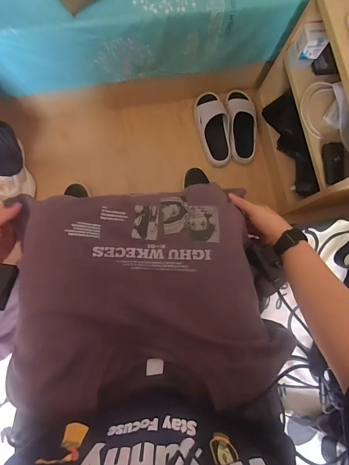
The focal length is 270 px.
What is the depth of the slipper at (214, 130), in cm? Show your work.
Edge pixels: (204, 92), (223, 166)
Actual span across the line of sight ≈ 28.4 cm
Span in the image = √((223 - 204)² + (166 - 92)²) = 76 px
Depth = focal length · actual span / span in the image = 270 · 28.4 / 76 = 100.9 cm
